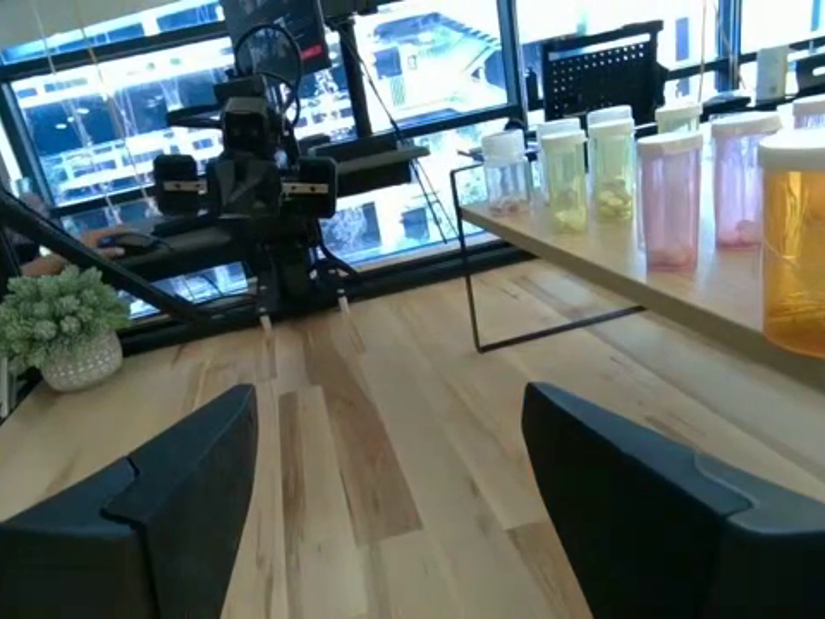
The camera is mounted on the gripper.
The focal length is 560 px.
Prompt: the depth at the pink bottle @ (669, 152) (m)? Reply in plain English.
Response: Estimated at 0.249 m.

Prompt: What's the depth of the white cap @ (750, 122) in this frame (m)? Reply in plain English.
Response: It's about 0.252 m away.

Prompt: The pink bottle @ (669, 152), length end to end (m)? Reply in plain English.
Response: Roughly 0.064 m.

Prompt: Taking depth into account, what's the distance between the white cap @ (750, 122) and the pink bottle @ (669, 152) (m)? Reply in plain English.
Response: Around 0.042 m, point to point.

